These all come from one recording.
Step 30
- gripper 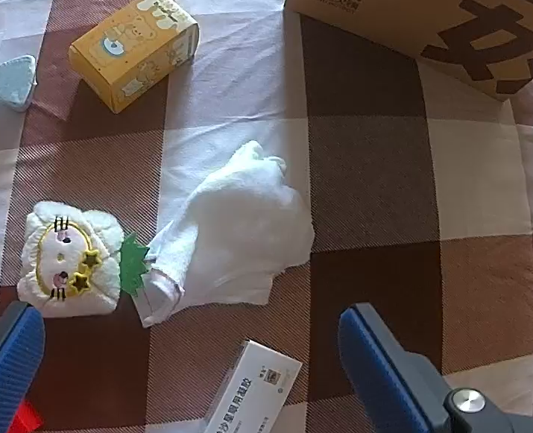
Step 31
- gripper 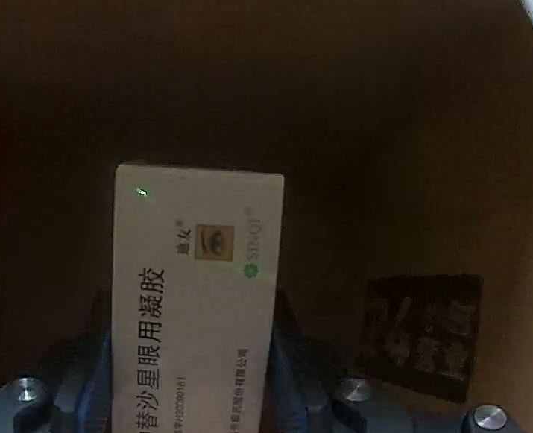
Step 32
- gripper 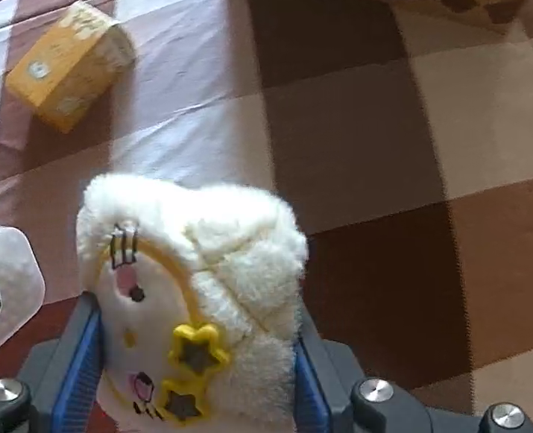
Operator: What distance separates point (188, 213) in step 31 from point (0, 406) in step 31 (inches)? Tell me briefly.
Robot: About 2.2 inches.
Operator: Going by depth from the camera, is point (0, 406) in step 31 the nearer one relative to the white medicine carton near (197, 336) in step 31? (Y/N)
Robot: Y
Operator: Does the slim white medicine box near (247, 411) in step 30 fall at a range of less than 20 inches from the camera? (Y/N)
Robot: Y
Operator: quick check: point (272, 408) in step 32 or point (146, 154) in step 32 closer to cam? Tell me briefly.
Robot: Point (272, 408) in step 32, it seems.
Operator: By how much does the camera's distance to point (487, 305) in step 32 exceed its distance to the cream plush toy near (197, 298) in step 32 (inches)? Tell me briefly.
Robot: by 6.3 inches
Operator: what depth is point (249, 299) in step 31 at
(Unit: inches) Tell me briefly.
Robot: That's 3.9 inches.
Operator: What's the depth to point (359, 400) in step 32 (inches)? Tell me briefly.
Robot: Approximately 3.0 inches.
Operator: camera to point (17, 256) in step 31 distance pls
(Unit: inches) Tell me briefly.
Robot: I'd estimate 7.9 inches.
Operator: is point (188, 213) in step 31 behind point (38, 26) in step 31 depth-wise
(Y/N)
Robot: N
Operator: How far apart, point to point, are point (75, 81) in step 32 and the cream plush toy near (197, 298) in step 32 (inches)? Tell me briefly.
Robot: About 9.4 inches, straight-line.
